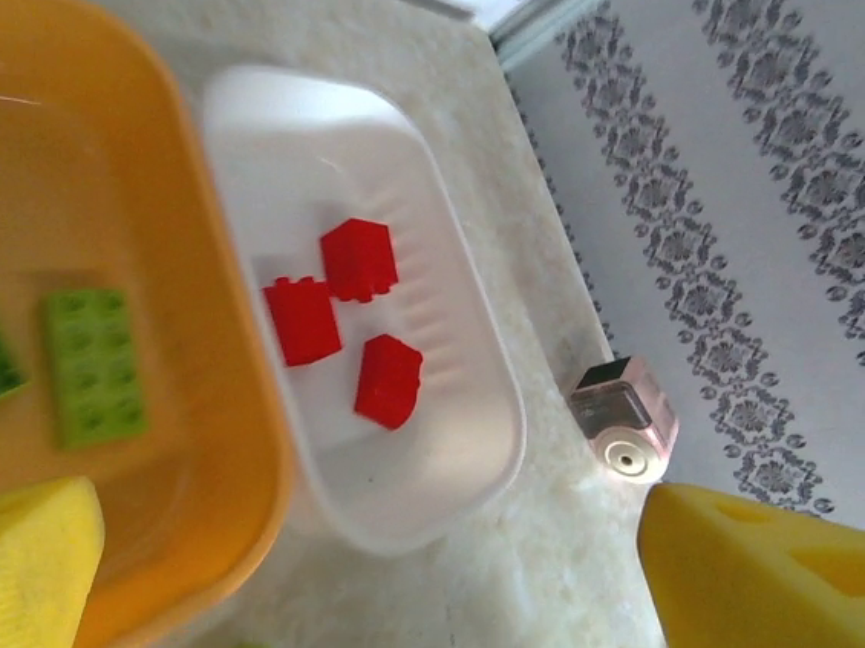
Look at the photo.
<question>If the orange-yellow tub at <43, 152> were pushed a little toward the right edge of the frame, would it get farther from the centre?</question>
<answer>No</answer>
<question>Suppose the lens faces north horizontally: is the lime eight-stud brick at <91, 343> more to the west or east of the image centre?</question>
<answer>West</answer>
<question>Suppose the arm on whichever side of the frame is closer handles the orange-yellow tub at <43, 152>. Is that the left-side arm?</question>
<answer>Yes</answer>
